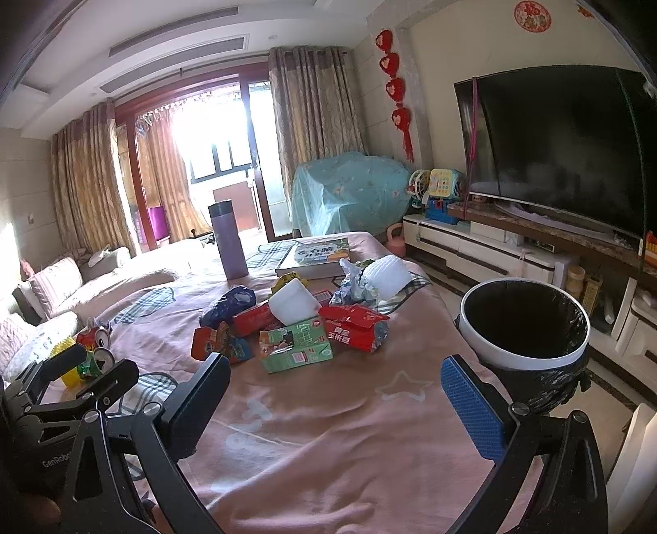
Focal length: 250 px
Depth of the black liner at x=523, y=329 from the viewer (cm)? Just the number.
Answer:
34.0
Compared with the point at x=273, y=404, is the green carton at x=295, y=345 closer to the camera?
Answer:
no
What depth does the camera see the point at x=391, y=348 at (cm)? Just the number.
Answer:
30.0
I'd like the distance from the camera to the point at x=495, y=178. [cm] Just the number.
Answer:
111.4
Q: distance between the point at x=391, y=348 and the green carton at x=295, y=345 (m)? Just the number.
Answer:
0.116
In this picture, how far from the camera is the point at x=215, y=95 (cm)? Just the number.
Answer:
228.3
